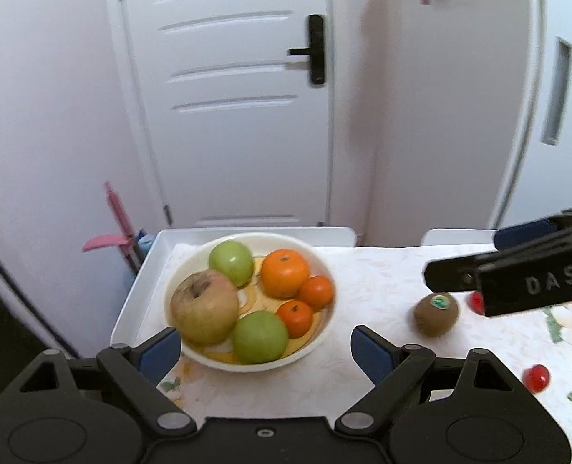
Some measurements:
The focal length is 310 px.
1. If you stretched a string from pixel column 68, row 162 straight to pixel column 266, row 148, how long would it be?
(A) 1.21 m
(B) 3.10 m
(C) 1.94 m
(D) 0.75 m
(D) 0.75 m
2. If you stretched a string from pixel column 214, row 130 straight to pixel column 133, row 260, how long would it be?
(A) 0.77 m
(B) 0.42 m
(A) 0.77 m
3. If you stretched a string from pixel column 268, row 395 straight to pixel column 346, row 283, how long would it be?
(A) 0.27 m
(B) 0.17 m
(B) 0.17 m
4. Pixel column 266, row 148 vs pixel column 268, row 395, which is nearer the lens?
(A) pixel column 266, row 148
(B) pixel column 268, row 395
(B) pixel column 268, row 395
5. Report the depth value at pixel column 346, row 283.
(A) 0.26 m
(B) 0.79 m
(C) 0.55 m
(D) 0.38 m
(D) 0.38 m
